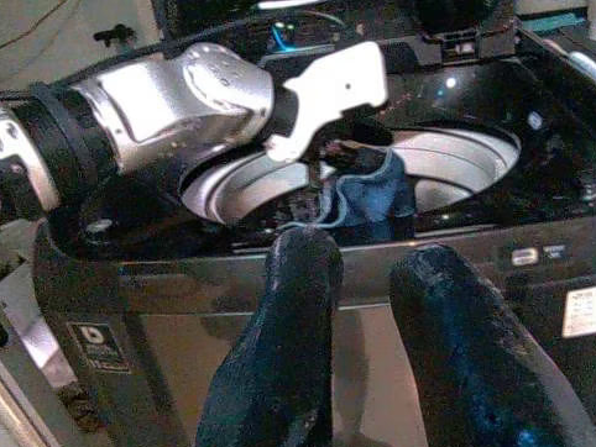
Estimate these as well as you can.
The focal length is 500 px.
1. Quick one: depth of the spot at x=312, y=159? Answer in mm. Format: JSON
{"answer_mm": 405}
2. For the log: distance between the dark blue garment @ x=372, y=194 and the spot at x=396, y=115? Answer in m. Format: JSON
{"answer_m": 0.359}
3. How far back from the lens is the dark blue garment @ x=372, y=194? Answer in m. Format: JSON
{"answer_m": 0.413}
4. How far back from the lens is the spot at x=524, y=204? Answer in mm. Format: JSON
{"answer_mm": 406}
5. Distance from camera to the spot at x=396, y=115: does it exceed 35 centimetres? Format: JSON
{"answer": true}
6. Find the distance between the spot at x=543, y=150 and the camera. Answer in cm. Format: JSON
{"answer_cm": 49.9}
